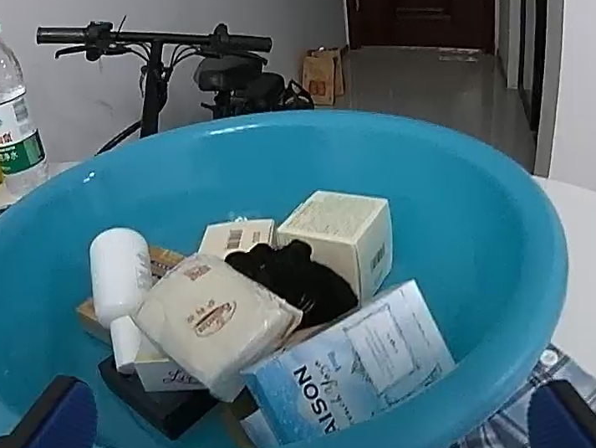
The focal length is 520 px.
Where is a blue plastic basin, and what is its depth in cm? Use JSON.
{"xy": [479, 237], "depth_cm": 28.7}
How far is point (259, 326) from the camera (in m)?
0.226
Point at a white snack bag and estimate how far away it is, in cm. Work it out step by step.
Pixel: (215, 321)
Edge pixels: (176, 363), (248, 279)
Apparent size = √((248 - 176)² + (363 - 279)²) = 111 px
Actual size ≈ 5.3 cm
Distance = focal length × actual size / apparent size = 520 × 5.3 / 111 = 24.8 cm
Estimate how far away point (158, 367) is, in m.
0.255
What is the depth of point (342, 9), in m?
3.758
